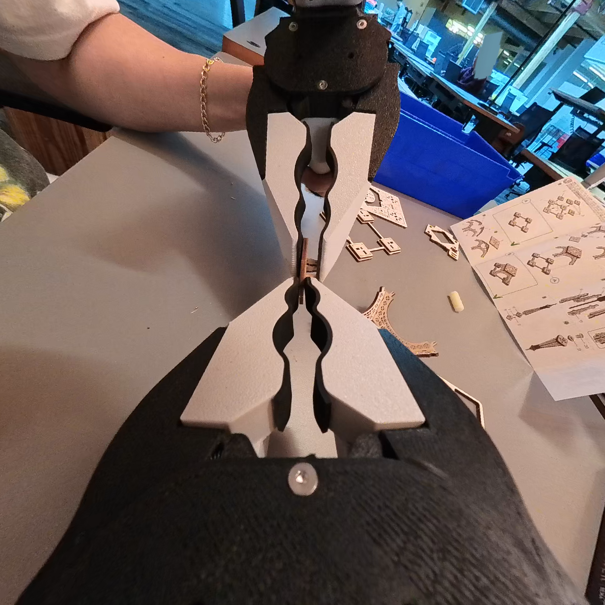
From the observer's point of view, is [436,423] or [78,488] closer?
[436,423]

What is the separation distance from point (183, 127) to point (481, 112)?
3470 mm

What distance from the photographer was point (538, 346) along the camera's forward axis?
0.967 ft

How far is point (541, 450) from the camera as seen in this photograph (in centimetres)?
22.4

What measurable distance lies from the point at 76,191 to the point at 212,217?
0.103 meters

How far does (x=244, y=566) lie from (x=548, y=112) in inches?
184.32

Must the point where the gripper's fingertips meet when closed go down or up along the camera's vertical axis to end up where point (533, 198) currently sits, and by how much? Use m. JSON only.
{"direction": "up", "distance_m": 0.144}

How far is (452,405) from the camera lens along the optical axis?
68 millimetres

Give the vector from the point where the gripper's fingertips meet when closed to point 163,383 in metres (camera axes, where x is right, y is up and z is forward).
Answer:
(-0.040, -0.038, -0.080)

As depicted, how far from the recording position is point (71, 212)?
190 millimetres

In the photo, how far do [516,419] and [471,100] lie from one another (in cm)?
365.9

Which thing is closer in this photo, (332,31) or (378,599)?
(378,599)

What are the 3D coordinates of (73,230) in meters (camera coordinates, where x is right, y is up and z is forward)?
(-0.165, 0.052, 0.183)

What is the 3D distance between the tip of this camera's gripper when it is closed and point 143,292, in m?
0.112

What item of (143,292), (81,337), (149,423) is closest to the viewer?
(149,423)

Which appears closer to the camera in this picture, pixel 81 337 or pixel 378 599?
pixel 378 599

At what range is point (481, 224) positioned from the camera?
412 mm

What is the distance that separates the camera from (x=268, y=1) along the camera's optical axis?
222.3cm

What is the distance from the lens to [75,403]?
0.128 meters

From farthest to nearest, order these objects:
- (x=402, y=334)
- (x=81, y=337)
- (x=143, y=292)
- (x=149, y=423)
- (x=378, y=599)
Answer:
(x=402, y=334) → (x=143, y=292) → (x=81, y=337) → (x=149, y=423) → (x=378, y=599)

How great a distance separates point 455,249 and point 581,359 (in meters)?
0.197

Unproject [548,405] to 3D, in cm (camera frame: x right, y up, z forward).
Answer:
(25.6, -10.7, 26.4)

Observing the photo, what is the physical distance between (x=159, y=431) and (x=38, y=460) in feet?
0.342

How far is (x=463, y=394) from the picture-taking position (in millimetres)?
227

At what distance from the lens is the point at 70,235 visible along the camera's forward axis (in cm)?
18.0

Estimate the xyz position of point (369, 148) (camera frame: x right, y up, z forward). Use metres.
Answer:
(0.039, 0.090, 0.148)

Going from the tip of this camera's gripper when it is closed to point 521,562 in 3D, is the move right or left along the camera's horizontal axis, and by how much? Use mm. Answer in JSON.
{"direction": "right", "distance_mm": 35}
